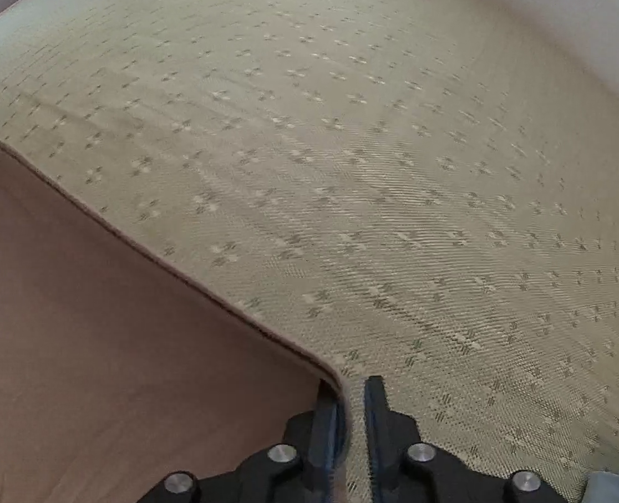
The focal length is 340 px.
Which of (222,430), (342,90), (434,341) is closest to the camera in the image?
(222,430)

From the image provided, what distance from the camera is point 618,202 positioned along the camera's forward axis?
0.297 meters

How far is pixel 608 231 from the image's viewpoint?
0.875 feet

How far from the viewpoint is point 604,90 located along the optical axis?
50.3 centimetres

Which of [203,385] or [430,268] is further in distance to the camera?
[430,268]

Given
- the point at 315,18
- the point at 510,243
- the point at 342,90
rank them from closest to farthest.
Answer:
the point at 510,243, the point at 342,90, the point at 315,18

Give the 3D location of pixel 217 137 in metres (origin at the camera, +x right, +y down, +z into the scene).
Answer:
(-0.069, -0.084, 0.235)

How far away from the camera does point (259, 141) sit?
23.7 centimetres

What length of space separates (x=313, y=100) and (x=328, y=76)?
0.137ft

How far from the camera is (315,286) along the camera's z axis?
0.635ft

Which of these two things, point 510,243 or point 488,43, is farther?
point 488,43

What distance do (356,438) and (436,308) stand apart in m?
0.092

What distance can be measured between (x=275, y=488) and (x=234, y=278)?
135mm

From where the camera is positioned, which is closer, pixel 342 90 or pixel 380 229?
pixel 380 229

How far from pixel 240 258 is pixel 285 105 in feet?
0.456

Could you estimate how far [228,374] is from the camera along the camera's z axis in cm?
16.4

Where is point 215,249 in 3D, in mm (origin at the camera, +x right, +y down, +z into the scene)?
(-55, -2, 196)

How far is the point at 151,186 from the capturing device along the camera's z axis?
0.689 feet

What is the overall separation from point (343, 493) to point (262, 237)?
151 mm

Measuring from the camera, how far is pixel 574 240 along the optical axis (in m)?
0.247

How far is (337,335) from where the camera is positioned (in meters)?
0.182

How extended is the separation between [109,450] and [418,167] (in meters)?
0.279

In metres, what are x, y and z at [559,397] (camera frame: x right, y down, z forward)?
(0.178, 0.101, 0.178)
